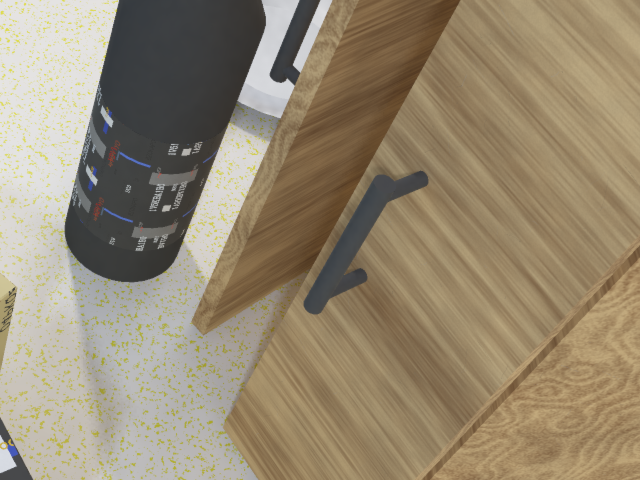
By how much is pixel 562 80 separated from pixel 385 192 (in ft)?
0.310

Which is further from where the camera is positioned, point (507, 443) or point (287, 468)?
point (287, 468)

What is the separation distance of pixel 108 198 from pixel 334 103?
0.618 ft

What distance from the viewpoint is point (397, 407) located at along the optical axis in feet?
1.883

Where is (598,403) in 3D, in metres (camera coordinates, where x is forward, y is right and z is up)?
(0.536, 0.140, -0.082)

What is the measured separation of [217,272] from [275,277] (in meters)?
0.078

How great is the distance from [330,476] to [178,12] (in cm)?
29.0

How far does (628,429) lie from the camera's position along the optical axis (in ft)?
1.842

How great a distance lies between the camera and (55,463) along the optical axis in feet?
2.243

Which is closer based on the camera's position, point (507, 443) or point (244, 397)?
point (507, 443)

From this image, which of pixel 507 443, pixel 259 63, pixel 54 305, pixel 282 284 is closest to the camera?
pixel 507 443

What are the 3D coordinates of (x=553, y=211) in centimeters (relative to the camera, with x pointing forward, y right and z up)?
(44.6, 9.8, 1.2)

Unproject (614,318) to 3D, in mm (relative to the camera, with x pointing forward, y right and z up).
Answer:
(472, 131, -35)

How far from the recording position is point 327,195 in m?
0.739

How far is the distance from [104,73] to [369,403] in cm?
26.5

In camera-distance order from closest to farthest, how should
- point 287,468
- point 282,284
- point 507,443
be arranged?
point 507,443, point 287,468, point 282,284

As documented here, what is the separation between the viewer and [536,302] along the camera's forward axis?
1.544 ft

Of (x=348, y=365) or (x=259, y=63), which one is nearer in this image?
(x=348, y=365)

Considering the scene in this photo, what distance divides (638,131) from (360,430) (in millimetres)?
273

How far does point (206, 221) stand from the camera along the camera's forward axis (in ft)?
2.772

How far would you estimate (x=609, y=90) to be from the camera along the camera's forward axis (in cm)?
40.6

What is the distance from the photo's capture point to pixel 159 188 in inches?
27.71

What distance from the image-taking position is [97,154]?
2.303 feet
